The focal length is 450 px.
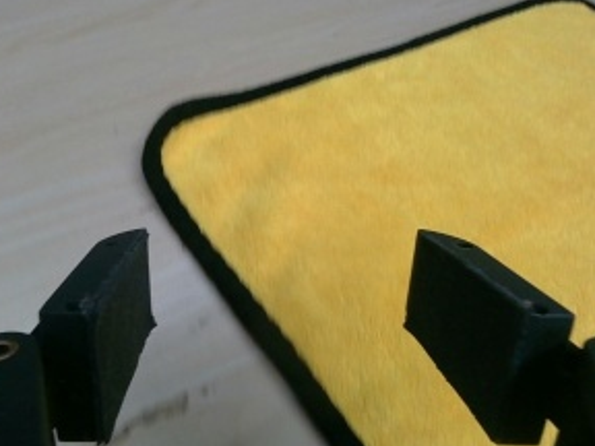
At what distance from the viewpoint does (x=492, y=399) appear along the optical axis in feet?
0.262

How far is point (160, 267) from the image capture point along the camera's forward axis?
0.176m

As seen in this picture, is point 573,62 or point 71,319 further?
point 573,62

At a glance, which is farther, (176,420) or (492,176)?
(492,176)

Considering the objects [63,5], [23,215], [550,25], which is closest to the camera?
[23,215]

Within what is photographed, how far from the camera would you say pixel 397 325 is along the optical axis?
18.1cm

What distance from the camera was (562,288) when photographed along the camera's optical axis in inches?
8.19

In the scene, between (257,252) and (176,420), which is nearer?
(176,420)

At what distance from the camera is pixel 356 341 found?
17.4 cm

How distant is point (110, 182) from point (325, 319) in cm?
11.2

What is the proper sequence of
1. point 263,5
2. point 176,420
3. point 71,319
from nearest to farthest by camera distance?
1. point 71,319
2. point 176,420
3. point 263,5

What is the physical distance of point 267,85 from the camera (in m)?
0.258

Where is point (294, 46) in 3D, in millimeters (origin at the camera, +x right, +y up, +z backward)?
(-3, 111, -287)

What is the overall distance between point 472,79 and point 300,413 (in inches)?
9.32

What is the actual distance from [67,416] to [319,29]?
28.9 cm

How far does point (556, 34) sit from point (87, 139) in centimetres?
33.6

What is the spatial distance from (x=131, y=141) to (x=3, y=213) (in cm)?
6.7

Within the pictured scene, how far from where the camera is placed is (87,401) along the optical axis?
2.63 inches

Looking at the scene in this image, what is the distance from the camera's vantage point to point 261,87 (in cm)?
25.5

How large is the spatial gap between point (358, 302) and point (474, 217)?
0.255 feet

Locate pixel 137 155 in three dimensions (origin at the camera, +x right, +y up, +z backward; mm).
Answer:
(-77, 32, -208)

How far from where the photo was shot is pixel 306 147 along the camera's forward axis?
0.231 m

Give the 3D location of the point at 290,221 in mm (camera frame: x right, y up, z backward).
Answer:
(-4, 0, -201)
